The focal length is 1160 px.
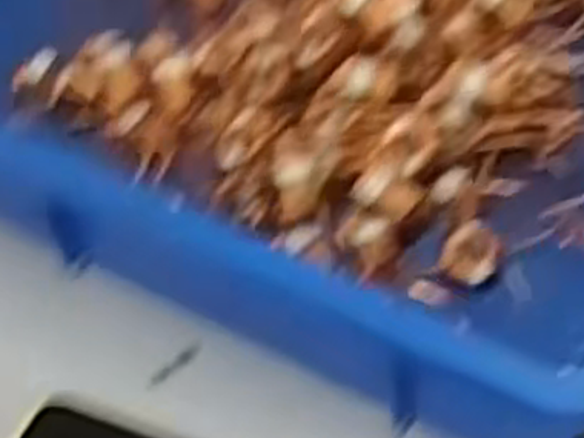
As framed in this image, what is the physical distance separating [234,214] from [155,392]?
3.11 inches

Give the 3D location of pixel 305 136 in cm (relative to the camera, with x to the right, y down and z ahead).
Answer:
(0.5, -3.4, 47.6)

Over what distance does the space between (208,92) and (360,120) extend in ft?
0.218

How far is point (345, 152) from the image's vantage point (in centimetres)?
47.1

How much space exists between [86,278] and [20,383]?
53mm

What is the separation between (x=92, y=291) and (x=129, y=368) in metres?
0.041

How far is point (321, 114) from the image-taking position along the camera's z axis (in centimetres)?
47.6

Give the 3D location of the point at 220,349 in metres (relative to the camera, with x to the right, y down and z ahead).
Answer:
(-0.028, 0.050, 0.449)

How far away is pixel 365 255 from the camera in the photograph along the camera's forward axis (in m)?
0.452

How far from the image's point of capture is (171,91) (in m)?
0.486

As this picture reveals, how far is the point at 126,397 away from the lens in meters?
0.438

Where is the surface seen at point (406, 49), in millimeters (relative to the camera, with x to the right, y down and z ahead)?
(47, -70, 476)

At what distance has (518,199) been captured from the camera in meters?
0.469

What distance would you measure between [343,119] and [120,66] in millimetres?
101

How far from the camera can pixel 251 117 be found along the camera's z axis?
453 millimetres

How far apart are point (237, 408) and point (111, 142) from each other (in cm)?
13.0

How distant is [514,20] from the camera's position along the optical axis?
0.502 m

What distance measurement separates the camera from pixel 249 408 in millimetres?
443
